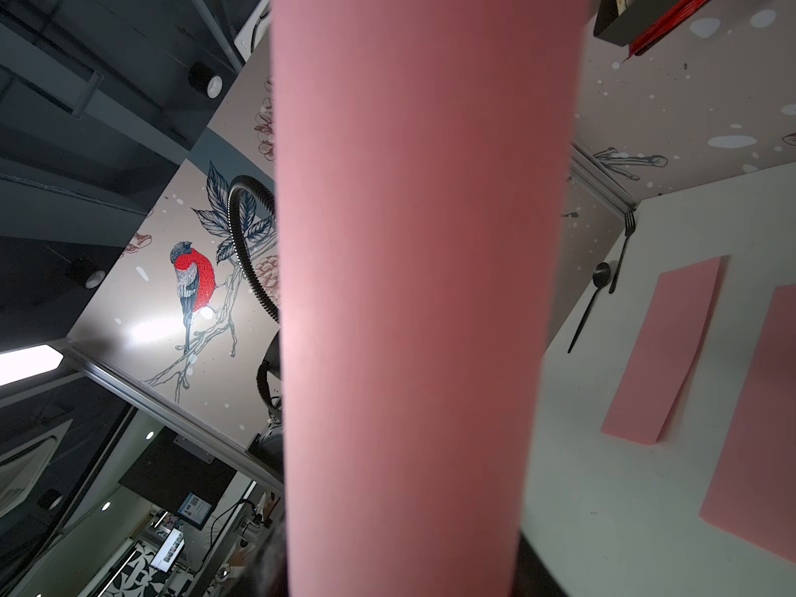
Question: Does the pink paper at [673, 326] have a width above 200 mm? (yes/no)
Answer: No

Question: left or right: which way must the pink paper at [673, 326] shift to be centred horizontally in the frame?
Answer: Left

